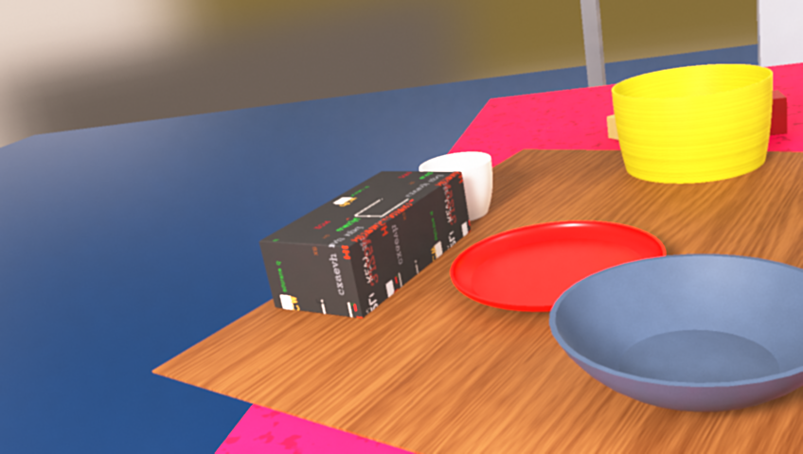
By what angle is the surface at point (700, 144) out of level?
85 degrees

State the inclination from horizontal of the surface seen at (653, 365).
0 degrees

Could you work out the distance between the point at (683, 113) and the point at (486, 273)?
223 mm

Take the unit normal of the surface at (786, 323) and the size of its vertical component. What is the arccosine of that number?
41 degrees

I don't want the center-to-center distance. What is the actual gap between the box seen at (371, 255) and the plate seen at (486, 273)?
29 mm

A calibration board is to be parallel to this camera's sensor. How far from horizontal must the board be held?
71 degrees

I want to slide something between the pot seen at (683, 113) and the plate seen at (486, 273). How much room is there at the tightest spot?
120 mm

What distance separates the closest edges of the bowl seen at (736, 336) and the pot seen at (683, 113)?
223 mm

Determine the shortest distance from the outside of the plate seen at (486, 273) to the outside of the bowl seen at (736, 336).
20 mm

